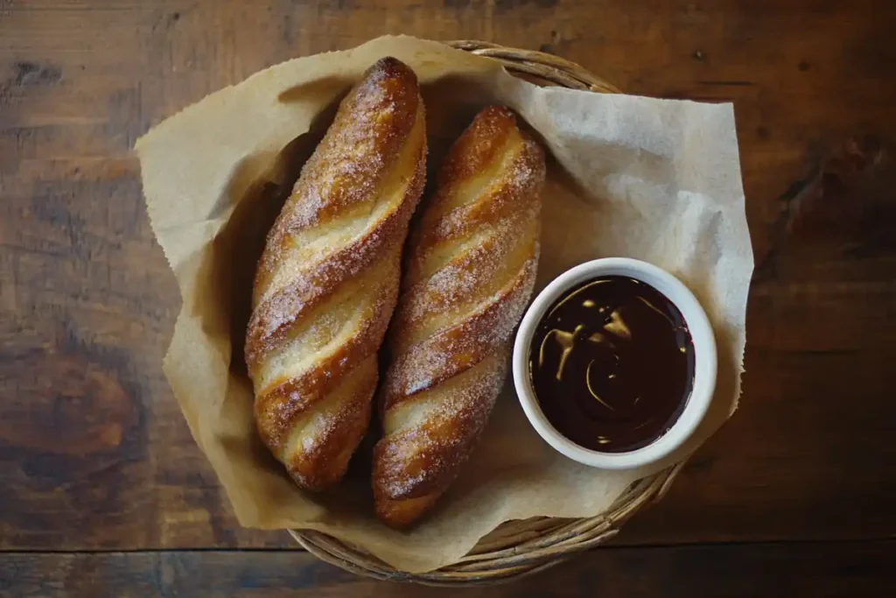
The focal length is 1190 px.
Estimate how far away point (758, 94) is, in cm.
49.6
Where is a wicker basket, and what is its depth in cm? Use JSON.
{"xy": [514, 534], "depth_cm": 45.9}
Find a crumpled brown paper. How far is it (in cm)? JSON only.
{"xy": [584, 216], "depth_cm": 49.4}
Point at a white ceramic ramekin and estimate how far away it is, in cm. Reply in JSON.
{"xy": [700, 365], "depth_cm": 44.7}
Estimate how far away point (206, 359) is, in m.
0.451
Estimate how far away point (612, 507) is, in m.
0.457
